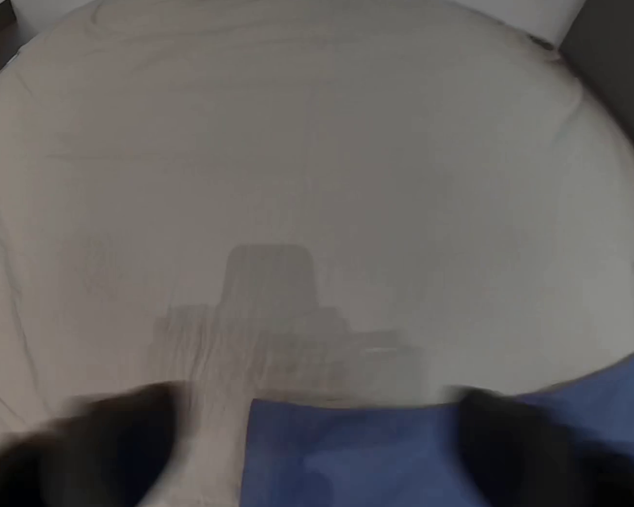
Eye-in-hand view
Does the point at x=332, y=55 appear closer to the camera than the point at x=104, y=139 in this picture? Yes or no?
No.
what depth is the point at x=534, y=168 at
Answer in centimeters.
Around 23.2 cm.
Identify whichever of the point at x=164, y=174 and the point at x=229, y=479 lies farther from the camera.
The point at x=164, y=174.
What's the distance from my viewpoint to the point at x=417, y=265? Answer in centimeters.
Around 16.8 cm.
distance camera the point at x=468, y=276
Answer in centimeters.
Around 16.8 cm.
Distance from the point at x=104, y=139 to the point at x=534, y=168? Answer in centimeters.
Around 43.5 cm.
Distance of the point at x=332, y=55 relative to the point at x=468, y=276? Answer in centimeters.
Around 28.0 cm.
